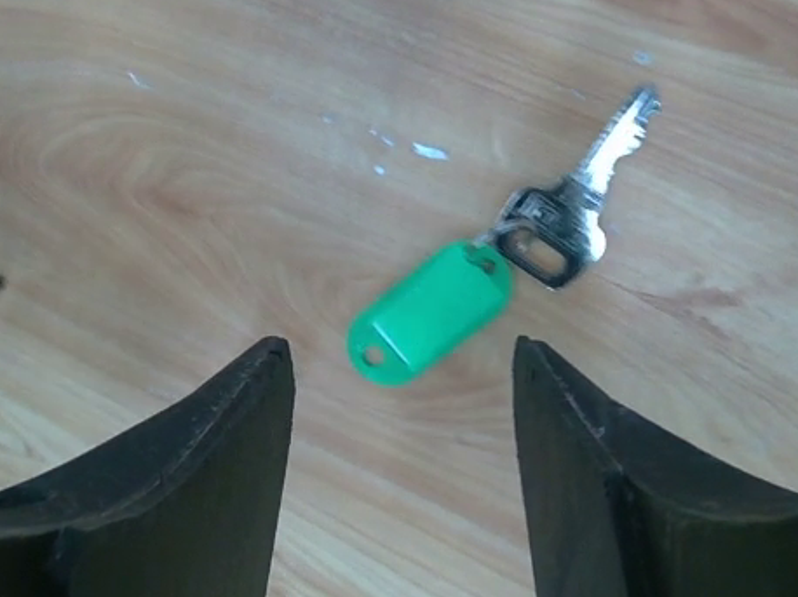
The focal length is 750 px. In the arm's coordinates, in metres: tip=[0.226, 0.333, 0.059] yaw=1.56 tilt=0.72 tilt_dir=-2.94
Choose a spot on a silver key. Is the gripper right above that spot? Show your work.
Silver key: at (547, 218)
Going straight down, the gripper lands at: (412, 307)
Gap right in the image ≈ 0.033 m
Gap up in the image ≈ 0.022 m
Image right, in the arm's axes = (cos(yaw), sin(yaw)) = (cos(1.56), sin(1.56)) = (0.011, 1.000)
Image up, in the arm's axes = (-sin(yaw), cos(yaw)) = (-1.000, 0.011)
Move = gap right × image right + gap up × image up = 0.033 × (0.011, 1.000) + 0.022 × (-1.000, 0.011) = (-0.022, 0.033) m
Goal = tip + move = (0.226, 0.333) + (-0.022, 0.033) = (0.204, 0.366) m
Length of the move = √((-0.022)² + 0.033²) = 0.040 m
Lined up (within 0.02 m)? 0.040 ≥ 0.02, so no
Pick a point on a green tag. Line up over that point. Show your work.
Green tag: at (455, 291)
Going straight down, the gripper lands at: (412, 307)
Gap right in the image ≈ 0.011 m
Gap up in the image ≈ 0.004 m
Image right, in the arm's axes = (cos(yaw), sin(yaw)) = (cos(1.56), sin(1.56)) = (0.011, 1.000)
Image up, in the arm's axes = (-sin(yaw), cos(yaw)) = (-1.000, 0.011)
Move = gap right × image right + gap up × image up = 0.011 × (0.011, 1.000) + 0.004 × (-1.000, 0.011) = (-0.004, 0.011) m
Goal = tip + move = (0.226, 0.333) + (-0.004, 0.011) = (0.222, 0.344) m
Length of the move = √((-0.004)² + 0.011²) = 0.012 m
Lined up to begin with (within 0.02 m)? 0.012 < 0.02, so yes
